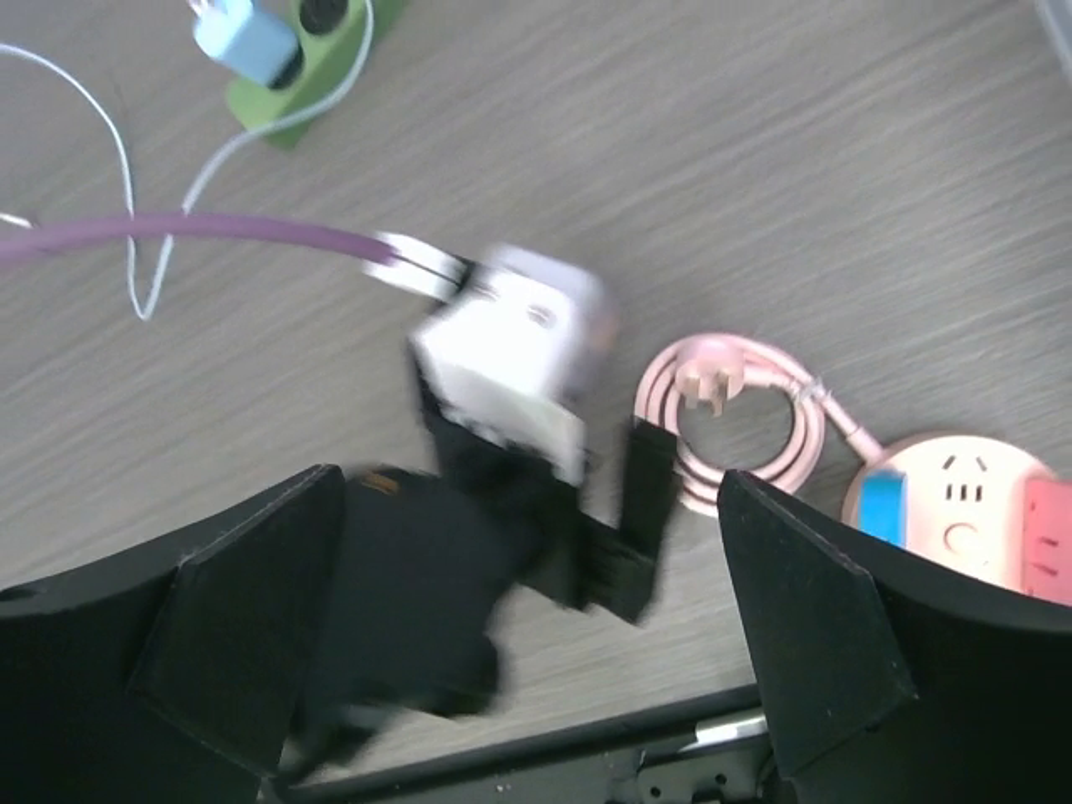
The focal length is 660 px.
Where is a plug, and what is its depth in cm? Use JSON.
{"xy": [709, 376], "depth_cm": 35.1}
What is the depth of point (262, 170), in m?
0.467
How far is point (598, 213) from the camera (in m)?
0.394
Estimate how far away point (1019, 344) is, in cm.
33.0
